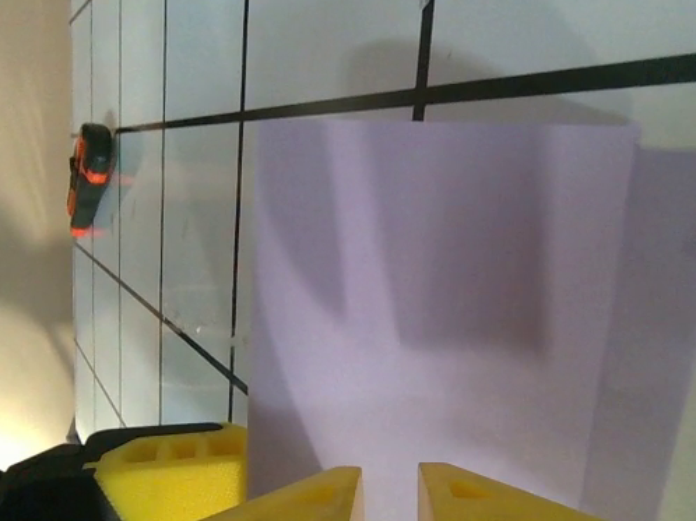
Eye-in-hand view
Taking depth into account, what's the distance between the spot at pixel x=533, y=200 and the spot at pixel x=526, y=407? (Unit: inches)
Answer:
approximately 1.5 inches
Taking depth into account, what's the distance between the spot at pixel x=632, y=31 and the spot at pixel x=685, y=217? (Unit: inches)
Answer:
approximately 1.2 inches
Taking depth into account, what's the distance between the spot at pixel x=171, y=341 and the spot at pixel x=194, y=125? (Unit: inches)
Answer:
approximately 4.4 inches
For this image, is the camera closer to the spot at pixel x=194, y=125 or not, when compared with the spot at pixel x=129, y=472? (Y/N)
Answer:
N
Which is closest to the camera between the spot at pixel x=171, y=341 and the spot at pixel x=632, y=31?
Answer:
the spot at pixel x=632, y=31
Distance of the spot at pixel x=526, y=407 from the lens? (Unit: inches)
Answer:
approximately 4.0 inches
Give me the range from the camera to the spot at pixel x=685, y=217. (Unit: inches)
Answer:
approximately 3.0 inches
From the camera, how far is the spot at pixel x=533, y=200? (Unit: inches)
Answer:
approximately 3.9 inches
